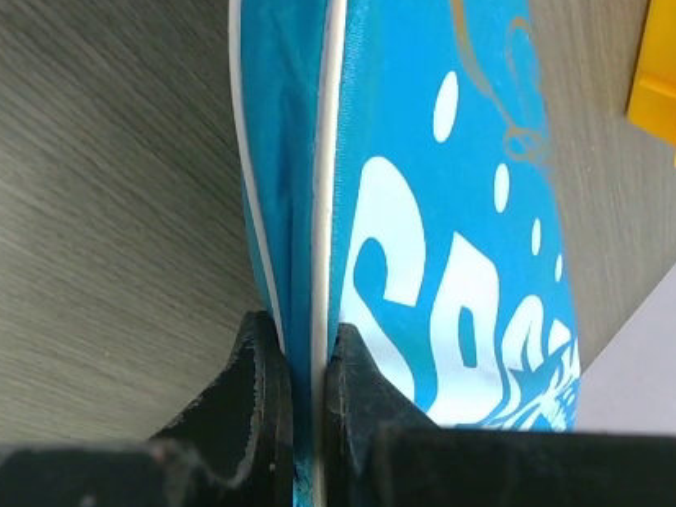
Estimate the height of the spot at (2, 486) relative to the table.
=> 17.1 centimetres.
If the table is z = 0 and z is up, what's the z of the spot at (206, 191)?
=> 0.0 centimetres.
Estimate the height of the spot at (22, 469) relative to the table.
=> 17.1 centimetres.
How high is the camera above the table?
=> 19.4 centimetres.
